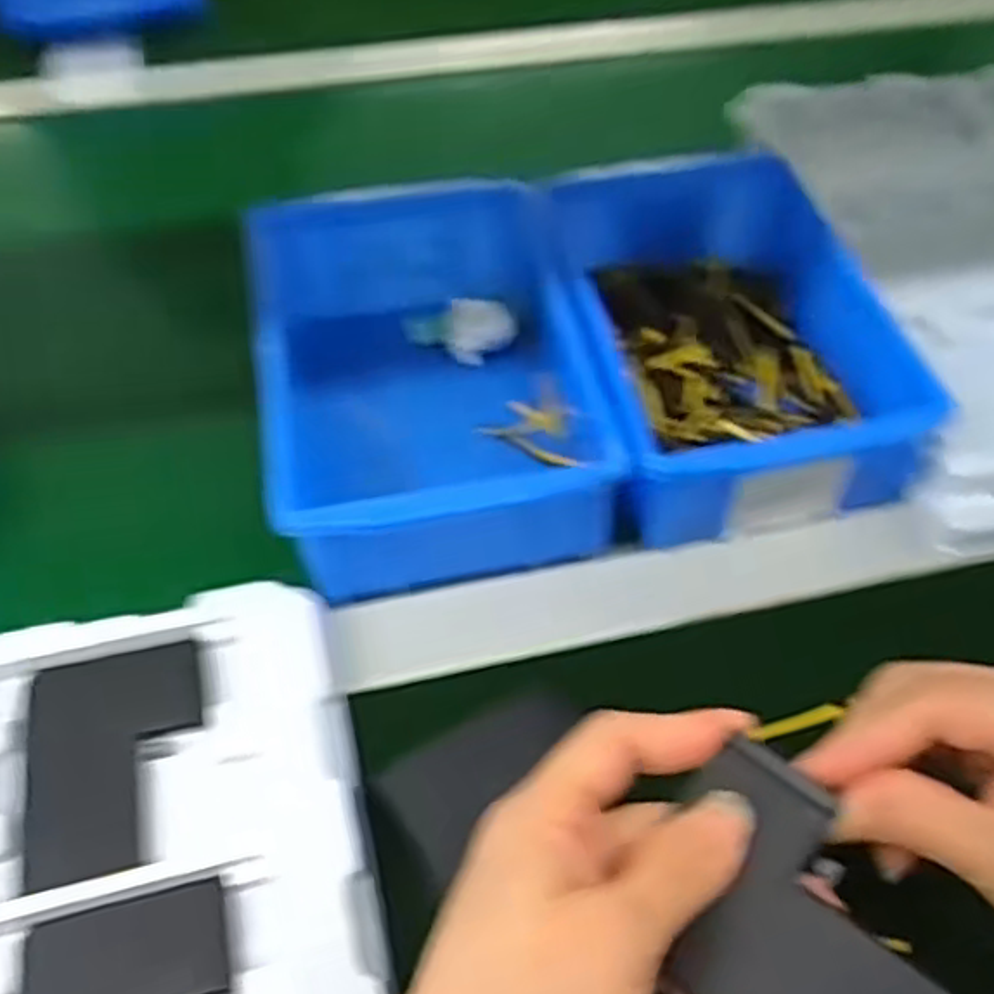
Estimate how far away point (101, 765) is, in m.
0.360
